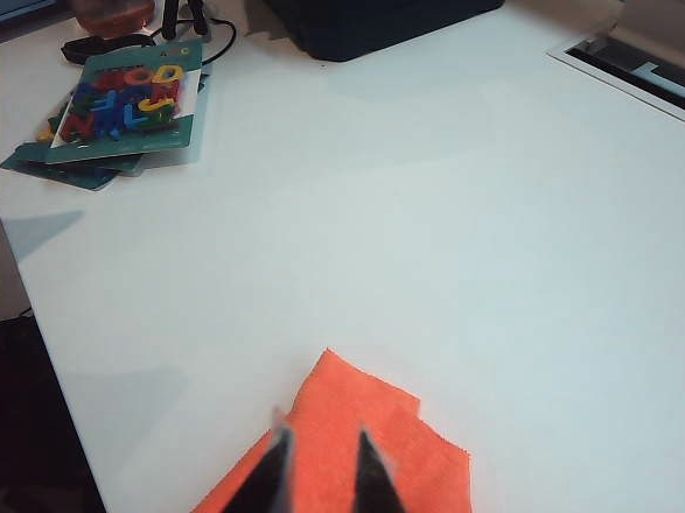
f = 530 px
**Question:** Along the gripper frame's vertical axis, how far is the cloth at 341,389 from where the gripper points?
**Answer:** down 0.161m

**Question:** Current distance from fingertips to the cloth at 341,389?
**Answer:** 0.224m

